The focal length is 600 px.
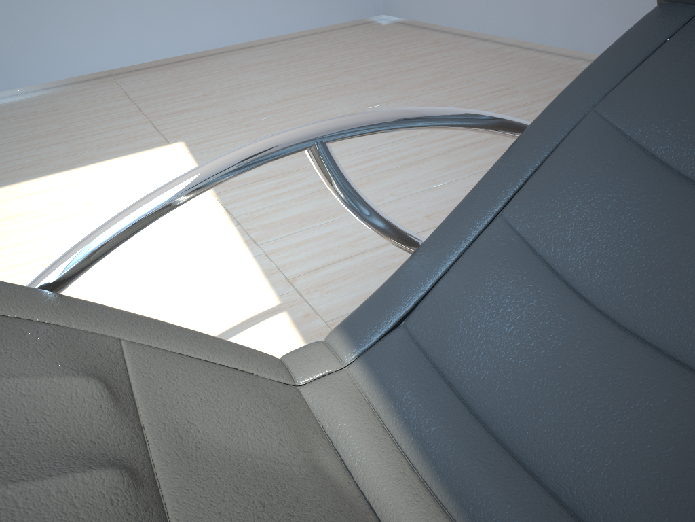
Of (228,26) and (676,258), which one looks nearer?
(676,258)

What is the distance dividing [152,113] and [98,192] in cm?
110

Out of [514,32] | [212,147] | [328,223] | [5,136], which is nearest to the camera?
[328,223]

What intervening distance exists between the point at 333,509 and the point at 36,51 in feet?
14.5

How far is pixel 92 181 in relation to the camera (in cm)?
257

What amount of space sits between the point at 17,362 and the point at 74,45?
4306mm

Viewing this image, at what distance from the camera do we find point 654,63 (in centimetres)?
85

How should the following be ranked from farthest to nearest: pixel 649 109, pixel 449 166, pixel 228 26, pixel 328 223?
pixel 228 26 → pixel 449 166 → pixel 328 223 → pixel 649 109

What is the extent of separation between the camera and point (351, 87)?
343 centimetres

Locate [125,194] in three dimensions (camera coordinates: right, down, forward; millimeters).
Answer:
(-890, -265, 2411)

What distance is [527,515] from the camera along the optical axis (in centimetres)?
62

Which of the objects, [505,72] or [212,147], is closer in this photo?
[212,147]

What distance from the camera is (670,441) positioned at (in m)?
0.58

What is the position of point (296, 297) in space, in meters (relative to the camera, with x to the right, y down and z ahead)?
(-0.14, 0.10, 1.65)

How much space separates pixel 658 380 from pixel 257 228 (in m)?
1.56

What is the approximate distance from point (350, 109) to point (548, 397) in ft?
8.47

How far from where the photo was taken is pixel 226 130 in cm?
299

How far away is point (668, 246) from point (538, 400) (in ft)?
0.77

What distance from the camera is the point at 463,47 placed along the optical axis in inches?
157

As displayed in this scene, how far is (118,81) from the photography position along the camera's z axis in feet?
13.7

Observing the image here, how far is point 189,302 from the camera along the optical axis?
168 centimetres

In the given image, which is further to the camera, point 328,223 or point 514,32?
point 514,32

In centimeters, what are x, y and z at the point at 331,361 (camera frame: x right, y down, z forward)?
(-2, 14, 84)
